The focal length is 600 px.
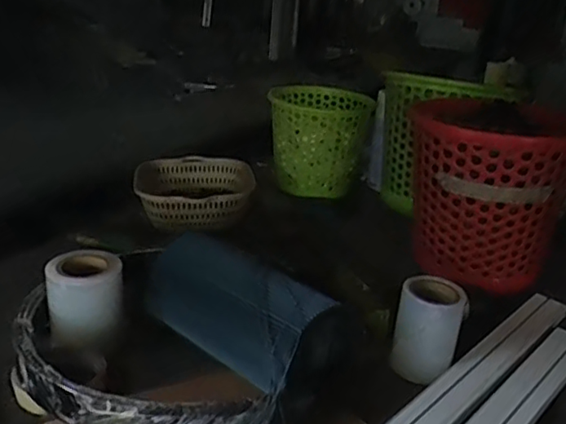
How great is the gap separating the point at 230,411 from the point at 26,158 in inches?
70.96

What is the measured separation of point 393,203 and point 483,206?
1.114 feet

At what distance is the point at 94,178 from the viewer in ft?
7.507

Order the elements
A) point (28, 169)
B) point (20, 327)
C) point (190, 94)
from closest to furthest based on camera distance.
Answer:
point (20, 327) → point (28, 169) → point (190, 94)

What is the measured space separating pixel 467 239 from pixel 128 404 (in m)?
0.538

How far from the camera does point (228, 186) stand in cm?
116.3

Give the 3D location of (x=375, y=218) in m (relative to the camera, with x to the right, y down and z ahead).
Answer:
(0.183, 0.014, 1.188)

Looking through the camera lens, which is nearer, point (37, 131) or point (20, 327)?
point (20, 327)

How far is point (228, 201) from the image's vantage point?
1.003 metres

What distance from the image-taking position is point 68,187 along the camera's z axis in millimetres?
2205

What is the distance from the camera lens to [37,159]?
2122mm

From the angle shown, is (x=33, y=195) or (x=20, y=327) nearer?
(x=20, y=327)

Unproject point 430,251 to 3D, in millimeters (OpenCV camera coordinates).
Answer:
(223, 60, 912)

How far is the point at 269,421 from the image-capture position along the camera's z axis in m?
0.553

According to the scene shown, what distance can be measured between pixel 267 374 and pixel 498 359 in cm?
28.0

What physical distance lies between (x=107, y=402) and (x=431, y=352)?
370mm

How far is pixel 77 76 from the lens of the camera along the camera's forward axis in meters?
2.199

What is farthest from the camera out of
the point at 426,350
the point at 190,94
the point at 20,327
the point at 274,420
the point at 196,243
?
the point at 190,94

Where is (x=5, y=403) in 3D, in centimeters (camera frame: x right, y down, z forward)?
(-27.9, 19.2, 60.5)

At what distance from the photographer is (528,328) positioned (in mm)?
791

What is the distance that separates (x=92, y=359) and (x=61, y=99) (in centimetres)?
170.5

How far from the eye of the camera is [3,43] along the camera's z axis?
6.469ft

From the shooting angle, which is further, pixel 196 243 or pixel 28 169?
pixel 28 169
